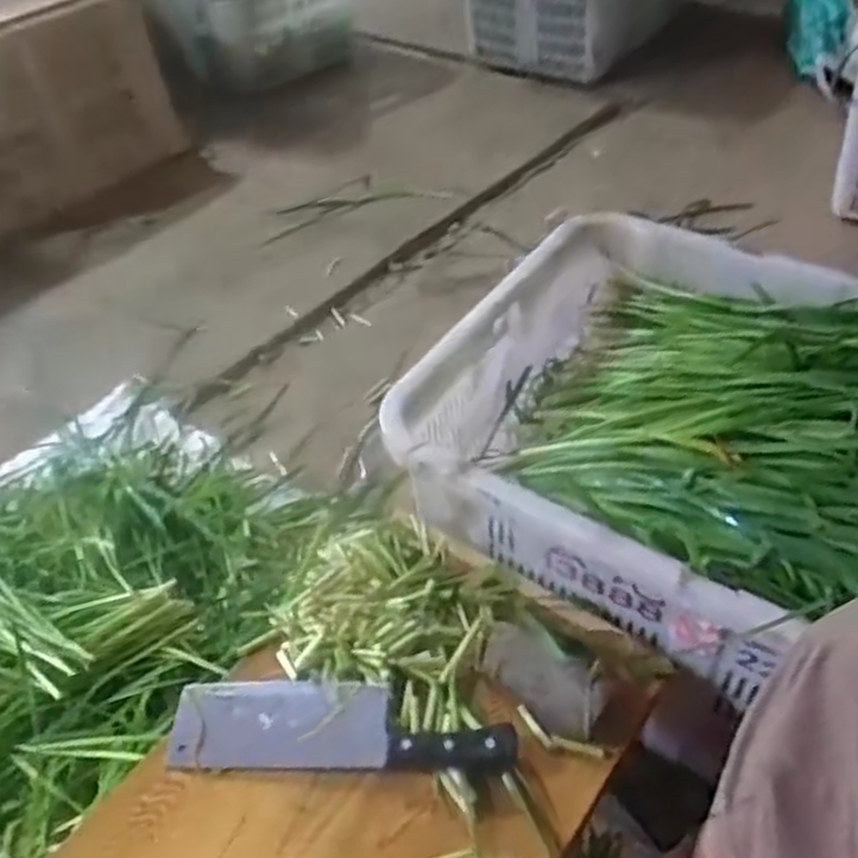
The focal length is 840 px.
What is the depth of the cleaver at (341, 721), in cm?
66.4
